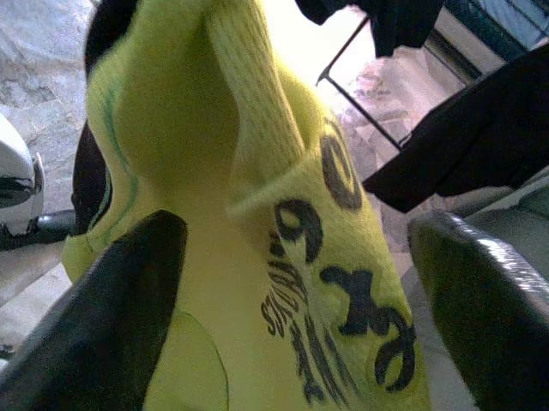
Q1. Can you tell me which is farther away, point (x=50, y=249) or point (x=364, y=225)?
A1. point (x=50, y=249)

Q2. For this image, is point (x=389, y=271) less than 6 inches away from the camera?
A2. yes

Q3. how far away is point (x=32, y=179) from the camera in this shot
(Unit: inches) Round it. Write numbers in words.
A3. twenty inches

Q4. Which object lies further away from the lens, point (x=153, y=331) or point (x=496, y=118)?
A4. point (x=496, y=118)

